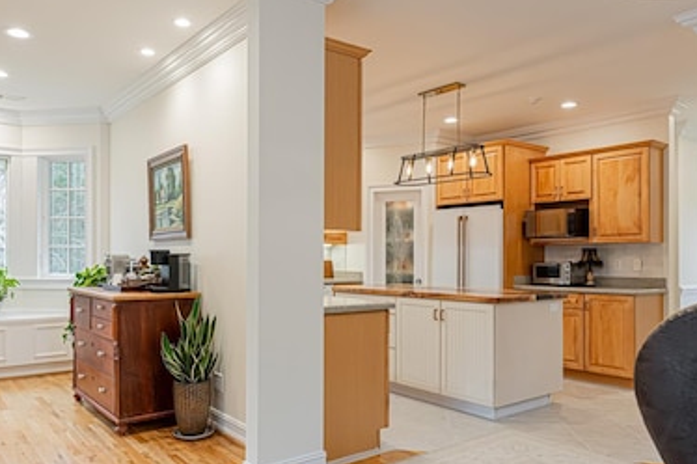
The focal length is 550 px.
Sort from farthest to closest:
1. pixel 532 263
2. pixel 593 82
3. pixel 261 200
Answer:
pixel 532 263 → pixel 593 82 → pixel 261 200

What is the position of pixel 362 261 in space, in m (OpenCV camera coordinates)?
(0.17, 0.42, 7.47)

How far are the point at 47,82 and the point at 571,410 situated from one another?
17.3 ft

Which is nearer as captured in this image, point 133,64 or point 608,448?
point 608,448

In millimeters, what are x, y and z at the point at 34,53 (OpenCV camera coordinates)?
(-2384, -1343, 4119)

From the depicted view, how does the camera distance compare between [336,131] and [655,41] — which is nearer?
[336,131]

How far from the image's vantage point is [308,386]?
289 centimetres

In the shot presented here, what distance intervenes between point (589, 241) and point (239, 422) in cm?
433

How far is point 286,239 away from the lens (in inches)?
113

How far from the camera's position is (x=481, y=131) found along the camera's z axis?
22.7 ft

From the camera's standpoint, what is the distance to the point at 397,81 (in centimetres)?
492

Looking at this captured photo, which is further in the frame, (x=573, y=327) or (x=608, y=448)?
(x=573, y=327)

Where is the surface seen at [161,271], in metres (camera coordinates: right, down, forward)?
(-1.41, 0.30, 4.01)

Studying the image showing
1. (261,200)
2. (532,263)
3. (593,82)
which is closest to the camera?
(261,200)

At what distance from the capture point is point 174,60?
13.9ft

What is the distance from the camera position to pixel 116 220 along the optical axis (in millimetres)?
5503

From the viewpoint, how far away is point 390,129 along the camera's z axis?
6.69m

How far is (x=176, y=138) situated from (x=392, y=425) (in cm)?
276

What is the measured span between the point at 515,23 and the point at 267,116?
6.40 ft

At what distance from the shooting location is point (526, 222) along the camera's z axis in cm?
648

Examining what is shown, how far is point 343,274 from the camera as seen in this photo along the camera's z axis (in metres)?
7.64

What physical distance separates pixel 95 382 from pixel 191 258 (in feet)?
3.80

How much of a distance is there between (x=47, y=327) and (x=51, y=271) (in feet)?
2.98
